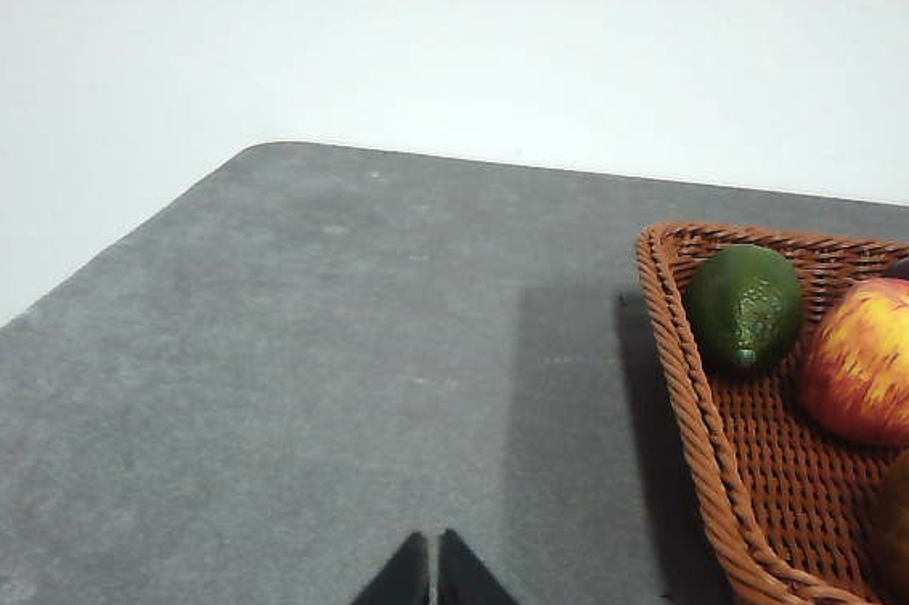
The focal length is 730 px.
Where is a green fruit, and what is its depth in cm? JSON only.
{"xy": [741, 296], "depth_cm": 35.7}
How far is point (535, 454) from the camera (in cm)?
32.9
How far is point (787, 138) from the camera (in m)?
0.663
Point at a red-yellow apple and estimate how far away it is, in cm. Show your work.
Location: (866, 385)
Opposite edges: (867, 281), (867, 442)
Span in the image = 442 - 281 = 161 px
Physical span: about 7.0 cm
Distance from the camera = focal length * physical span / span in the image = 730 * 7.0 / 161 = 31.7 cm
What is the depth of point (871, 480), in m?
0.316
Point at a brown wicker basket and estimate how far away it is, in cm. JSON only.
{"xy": [784, 490], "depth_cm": 30.7}
